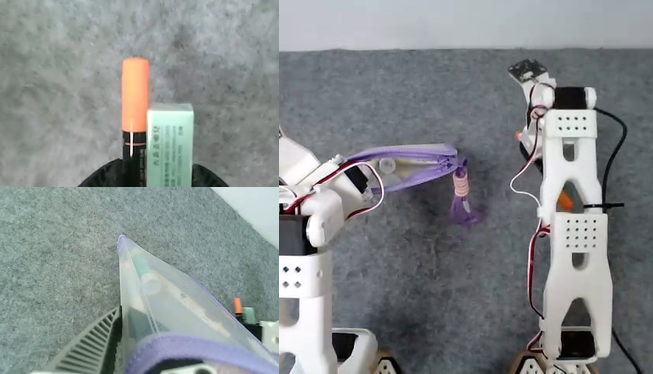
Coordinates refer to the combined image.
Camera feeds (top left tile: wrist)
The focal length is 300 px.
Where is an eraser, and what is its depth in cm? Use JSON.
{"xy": [170, 163], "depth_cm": 11.4}
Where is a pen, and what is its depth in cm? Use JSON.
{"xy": [135, 90], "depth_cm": 11.3}
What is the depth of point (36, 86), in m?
0.147
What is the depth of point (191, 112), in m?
0.110
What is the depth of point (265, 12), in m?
0.143
